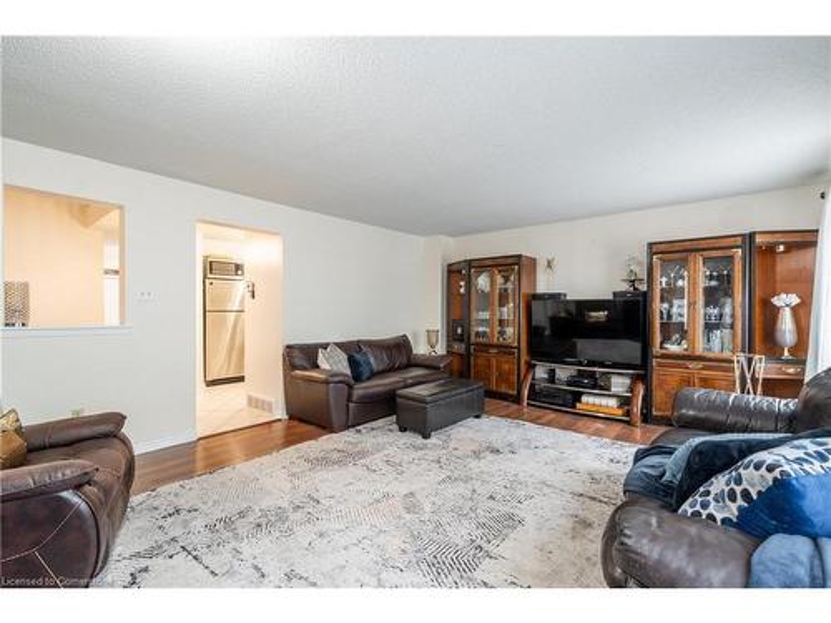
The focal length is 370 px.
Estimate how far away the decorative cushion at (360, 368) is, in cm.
425.8
